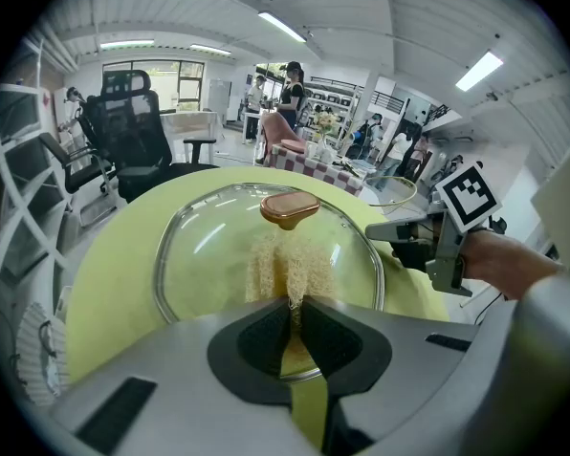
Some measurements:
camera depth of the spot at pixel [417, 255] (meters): 0.169
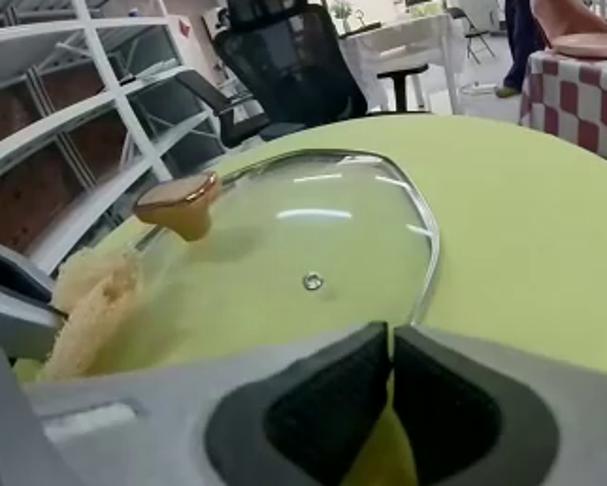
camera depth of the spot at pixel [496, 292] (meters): 0.118
